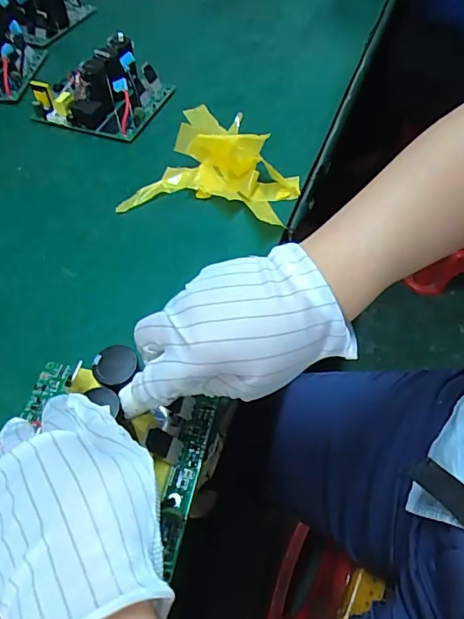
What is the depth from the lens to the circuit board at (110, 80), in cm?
53.8
